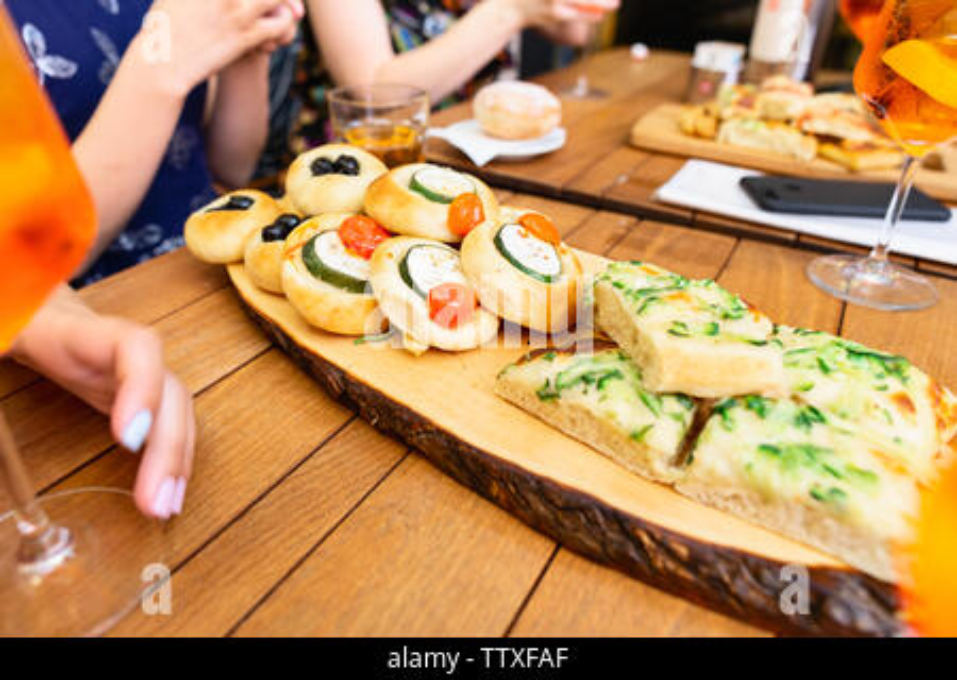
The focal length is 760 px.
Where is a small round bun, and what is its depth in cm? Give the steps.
Location: (420, 207)
Opposite edges: (366, 200), (496, 207)
Apparent span = √((496 - 366)² + (207 - 200)²) = 130 px
Physical span ≈ 7.3 cm
Distance = focal length · physical span / apparent span = 760 · 7.3 / 130 = 42.7 cm
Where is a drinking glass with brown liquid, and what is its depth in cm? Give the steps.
Location: (381, 120)
Opposite edges: (330, 103), (424, 134)
Apparent span = √((424 - 330)² + (134 - 103)²) = 99 px
Physical span ≈ 7.7 cm
Distance = focal length · physical span / apparent span = 760 · 7.7 / 99 = 59.1 cm
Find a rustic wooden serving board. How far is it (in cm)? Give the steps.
Location: (575, 479)
Opposite edges: (230, 275), (900, 632)
Apparent span = √((900 - 230)² + (632 - 275)²) = 759 px
Physical span ≈ 31.8 cm
Distance = focal length · physical span / apparent span = 760 · 31.8 / 759 = 31.8 cm
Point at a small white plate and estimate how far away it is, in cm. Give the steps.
Location: (496, 145)
Opposite edges: (430, 134), (560, 147)
Apparent span = √((560 - 430)² + (147 - 134)²) = 131 px
Physical span ≈ 11.1 cm
Distance = focal length · physical span / apparent span = 760 · 11.1 / 131 = 64.4 cm
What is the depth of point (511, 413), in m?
0.358
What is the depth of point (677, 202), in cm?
57.4
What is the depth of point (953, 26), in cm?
37.5
